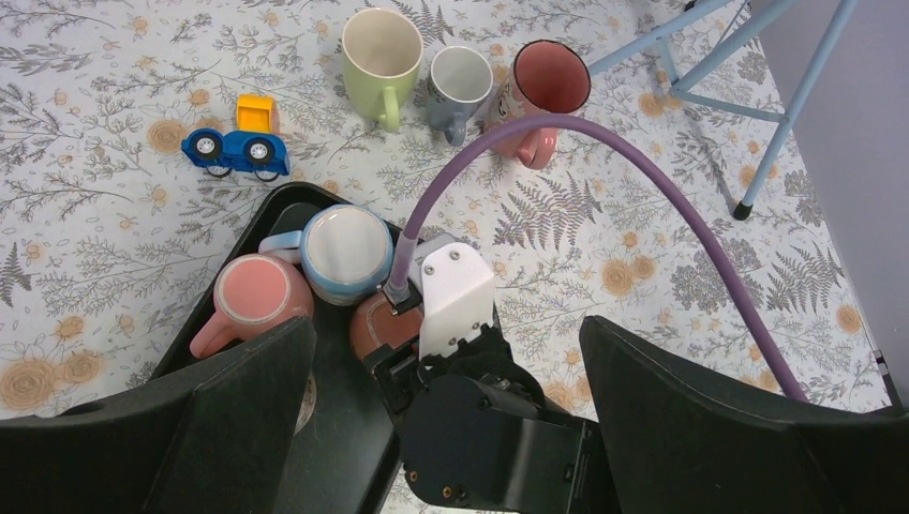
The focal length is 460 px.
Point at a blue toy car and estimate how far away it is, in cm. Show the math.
Position in the image: (251, 152)
Edge pixels: (181, 149), (288, 159)
Size in pixels = sqrt((288 - 181)^2 + (159 - 149)^2) = 107 px
Real size ≈ 9.8 cm
Depth = focal length * real size / size in pixels = 460 * 9.8 / 107 = 42.1 cm
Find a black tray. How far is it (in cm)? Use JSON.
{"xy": [342, 457], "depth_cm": 45.2}
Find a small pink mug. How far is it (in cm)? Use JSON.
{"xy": [544, 86], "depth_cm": 52.0}
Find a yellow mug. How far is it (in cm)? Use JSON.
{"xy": [380, 36], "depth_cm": 48.4}
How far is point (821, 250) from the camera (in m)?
0.663
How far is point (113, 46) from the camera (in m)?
0.493
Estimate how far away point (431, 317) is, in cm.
26.7
